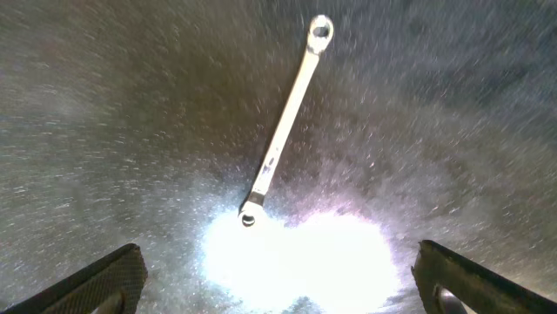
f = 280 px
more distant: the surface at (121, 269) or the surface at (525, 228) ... The surface at (525, 228).
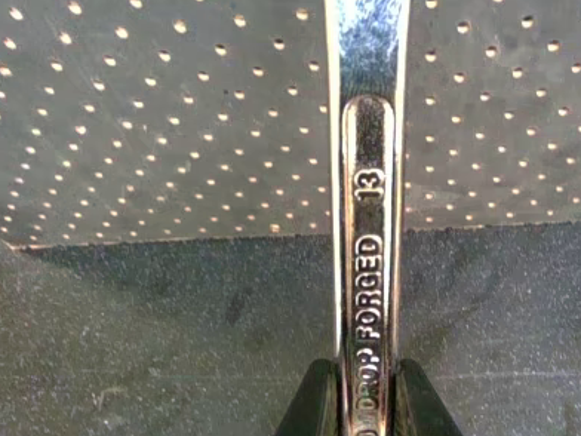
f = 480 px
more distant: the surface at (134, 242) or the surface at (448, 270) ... The surface at (134, 242).
